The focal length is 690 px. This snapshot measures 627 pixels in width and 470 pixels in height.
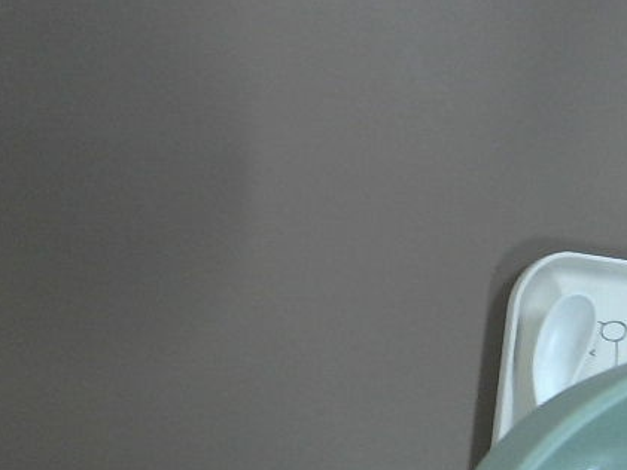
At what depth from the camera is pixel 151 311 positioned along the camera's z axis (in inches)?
12.40

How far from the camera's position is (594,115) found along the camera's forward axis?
0.393m

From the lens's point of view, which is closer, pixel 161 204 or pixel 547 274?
pixel 161 204

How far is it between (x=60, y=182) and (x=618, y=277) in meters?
0.303

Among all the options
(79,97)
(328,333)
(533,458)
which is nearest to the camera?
(533,458)

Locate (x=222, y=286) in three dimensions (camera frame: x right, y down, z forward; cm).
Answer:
(-4.2, 2.4, 32.5)

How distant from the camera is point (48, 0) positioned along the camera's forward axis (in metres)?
0.306

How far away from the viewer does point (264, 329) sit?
330 millimetres

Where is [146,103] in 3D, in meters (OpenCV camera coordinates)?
(-0.073, -0.058, 0.317)

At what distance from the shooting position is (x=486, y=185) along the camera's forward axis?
1.213 ft

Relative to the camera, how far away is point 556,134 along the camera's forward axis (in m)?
0.384

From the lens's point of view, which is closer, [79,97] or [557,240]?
[79,97]

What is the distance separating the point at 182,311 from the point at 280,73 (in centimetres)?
12.1

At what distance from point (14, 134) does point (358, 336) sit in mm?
178

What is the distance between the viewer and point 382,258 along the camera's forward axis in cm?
35.0

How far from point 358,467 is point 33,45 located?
24.3 cm

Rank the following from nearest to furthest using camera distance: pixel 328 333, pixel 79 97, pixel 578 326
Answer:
pixel 79 97 < pixel 328 333 < pixel 578 326

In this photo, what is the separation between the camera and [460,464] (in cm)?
36.1

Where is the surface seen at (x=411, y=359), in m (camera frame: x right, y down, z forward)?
(0.051, 0.064, 0.353)

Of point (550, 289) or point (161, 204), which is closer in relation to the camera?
point (161, 204)

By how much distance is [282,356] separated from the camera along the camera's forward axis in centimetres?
33.2

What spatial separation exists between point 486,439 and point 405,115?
0.587 feet

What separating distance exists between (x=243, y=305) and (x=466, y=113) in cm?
15.5
